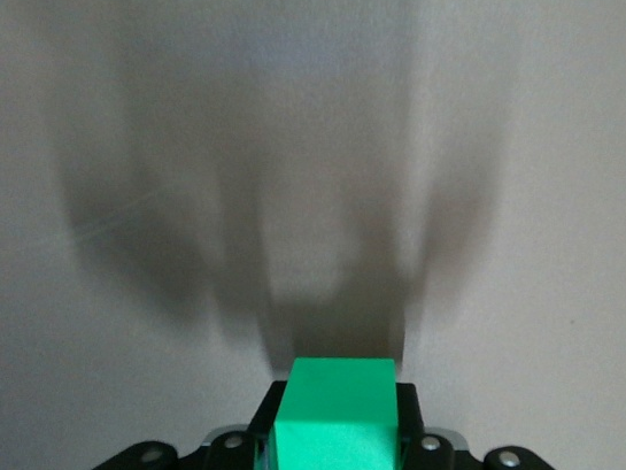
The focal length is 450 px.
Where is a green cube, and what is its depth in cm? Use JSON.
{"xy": [338, 449], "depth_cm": 12.8}
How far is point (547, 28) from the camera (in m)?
0.135
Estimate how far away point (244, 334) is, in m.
0.167
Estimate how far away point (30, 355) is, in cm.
16.5
